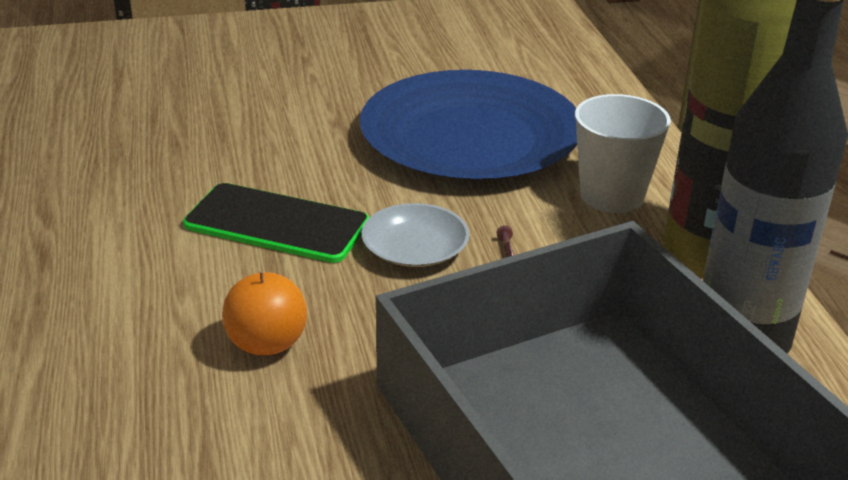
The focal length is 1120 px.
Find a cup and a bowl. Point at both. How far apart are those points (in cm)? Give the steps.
Cup: at (617, 159), depth ≈ 97.8 cm
Bowl: at (415, 234), depth ≈ 98.0 cm
Offset across the image ≈ 18.9 cm
Depth offset = 98.0 - 97.8 = 0.2 cm
Distance = √(offset across the image² + depth offset²) = √(18.9² + 0.2²) = 18.9 cm
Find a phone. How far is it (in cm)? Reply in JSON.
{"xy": [277, 222], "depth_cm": 98.5}
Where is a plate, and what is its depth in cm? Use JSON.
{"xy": [470, 123], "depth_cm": 114.6}
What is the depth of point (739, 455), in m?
0.769
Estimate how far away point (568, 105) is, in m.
1.143
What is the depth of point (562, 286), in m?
0.851
